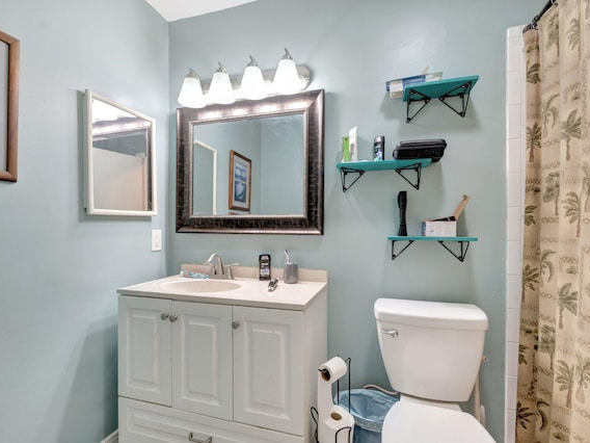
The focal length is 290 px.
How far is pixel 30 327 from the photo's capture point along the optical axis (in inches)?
44.4

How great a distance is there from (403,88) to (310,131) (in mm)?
500

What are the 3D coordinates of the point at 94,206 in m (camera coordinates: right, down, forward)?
(-0.96, -0.07, 1.35)

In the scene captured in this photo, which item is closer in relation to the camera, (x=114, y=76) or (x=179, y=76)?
(x=114, y=76)

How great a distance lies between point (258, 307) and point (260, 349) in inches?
6.8

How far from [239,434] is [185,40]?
2195 millimetres

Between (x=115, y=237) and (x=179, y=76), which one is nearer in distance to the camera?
(x=115, y=237)

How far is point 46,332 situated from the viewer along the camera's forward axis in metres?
1.18

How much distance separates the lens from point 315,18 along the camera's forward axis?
62.1 inches

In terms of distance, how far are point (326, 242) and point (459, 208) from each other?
66 cm

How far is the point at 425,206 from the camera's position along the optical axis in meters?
1.42

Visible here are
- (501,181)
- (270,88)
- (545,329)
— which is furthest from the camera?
(270,88)

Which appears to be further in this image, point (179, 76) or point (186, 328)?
point (179, 76)

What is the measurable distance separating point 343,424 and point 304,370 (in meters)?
0.24

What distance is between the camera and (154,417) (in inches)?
51.6

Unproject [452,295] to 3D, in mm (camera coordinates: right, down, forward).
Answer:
(761, 359, 1387)

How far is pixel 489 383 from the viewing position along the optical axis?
1341mm

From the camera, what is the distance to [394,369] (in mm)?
1255

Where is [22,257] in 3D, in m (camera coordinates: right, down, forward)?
(-1.06, 0.14, 1.10)

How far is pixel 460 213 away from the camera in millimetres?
1368

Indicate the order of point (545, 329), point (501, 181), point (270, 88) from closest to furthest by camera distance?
point (545, 329) < point (501, 181) < point (270, 88)

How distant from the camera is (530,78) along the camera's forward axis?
1231 millimetres

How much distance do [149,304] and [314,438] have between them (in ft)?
3.08
